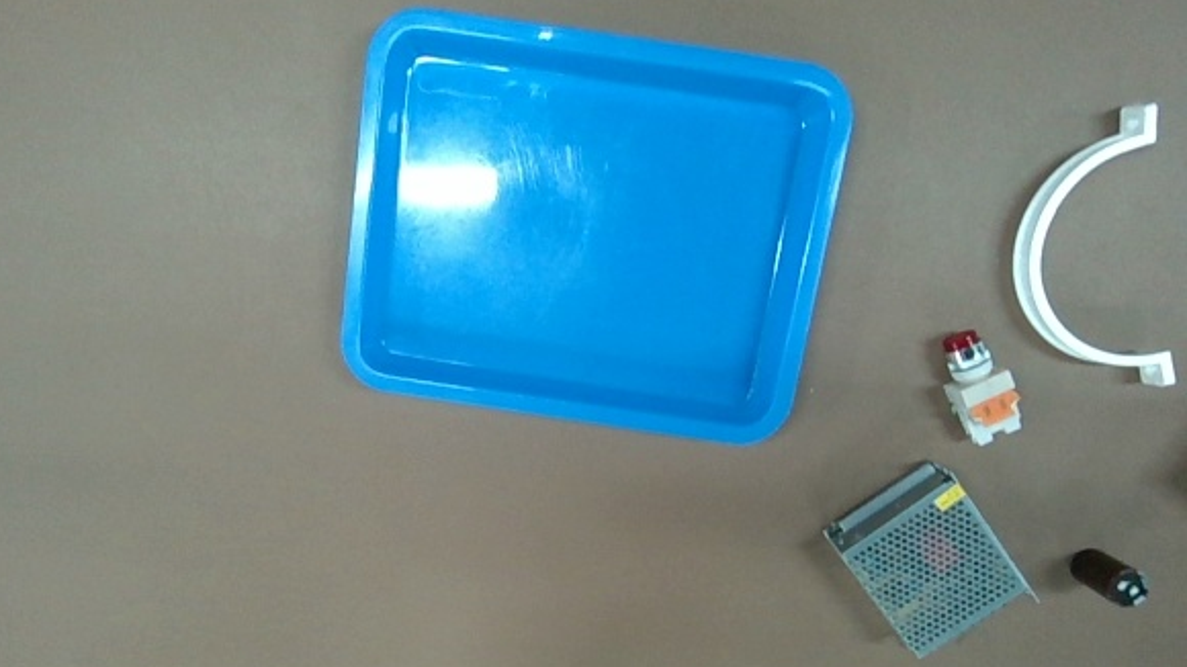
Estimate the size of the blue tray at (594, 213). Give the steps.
Physical size: about 33.2 cm
Opposite edges: (354, 192), (822, 261)
Apparent size = sqrt((822 - 354)^2 + (261 - 192)^2) = 473 px
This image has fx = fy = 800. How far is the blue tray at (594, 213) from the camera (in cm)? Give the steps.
Distance from the camera = focal length * physical size / apparent size = 800 * 33.2 / 473 = 56.2 cm
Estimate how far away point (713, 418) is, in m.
0.588
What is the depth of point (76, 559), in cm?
65.2
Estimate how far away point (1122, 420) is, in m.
0.601
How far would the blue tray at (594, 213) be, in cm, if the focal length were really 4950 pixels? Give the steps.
Distance from the camera = focal length * physical size / apparent size = 4950 * 33.2 / 473 = 347.4 cm
